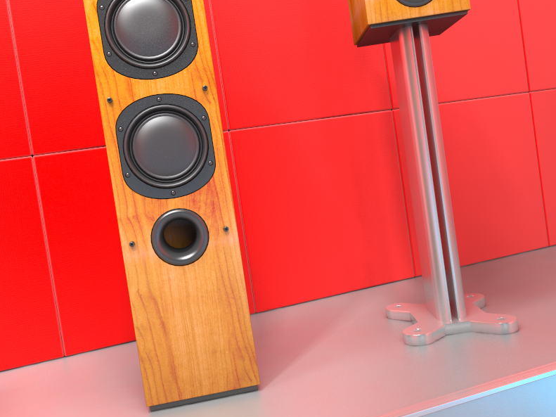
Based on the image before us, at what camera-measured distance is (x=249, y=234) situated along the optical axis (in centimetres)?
169

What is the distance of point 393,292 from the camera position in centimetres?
172

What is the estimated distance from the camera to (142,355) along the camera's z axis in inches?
43.0

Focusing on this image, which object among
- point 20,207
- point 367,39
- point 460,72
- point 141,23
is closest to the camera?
point 141,23

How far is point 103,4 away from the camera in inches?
41.2

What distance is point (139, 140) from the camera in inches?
42.0

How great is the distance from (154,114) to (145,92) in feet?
0.13

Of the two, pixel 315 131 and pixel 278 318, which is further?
pixel 315 131

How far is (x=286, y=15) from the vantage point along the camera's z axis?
170cm

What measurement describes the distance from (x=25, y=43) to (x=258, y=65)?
0.59 m

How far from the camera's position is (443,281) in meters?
1.30

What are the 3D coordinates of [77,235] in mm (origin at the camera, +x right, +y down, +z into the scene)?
(-496, 66, 1536)

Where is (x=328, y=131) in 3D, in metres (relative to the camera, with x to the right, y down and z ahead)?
(0.14, -0.22, 1.76)

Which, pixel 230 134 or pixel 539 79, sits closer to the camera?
pixel 230 134

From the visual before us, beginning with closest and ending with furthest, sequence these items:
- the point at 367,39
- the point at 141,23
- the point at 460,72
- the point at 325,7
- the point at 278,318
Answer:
the point at 141,23 → the point at 367,39 → the point at 278,318 → the point at 325,7 → the point at 460,72

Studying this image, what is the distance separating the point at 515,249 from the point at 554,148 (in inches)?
14.0

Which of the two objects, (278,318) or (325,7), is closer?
(278,318)

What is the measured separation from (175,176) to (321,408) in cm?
46

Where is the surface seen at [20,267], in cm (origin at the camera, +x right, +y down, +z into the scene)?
(-62, 14, 149)

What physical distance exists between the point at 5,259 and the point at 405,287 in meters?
1.05

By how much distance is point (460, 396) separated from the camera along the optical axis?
983 millimetres

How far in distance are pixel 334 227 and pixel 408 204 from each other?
0.81ft

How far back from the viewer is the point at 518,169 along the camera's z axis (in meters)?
1.98
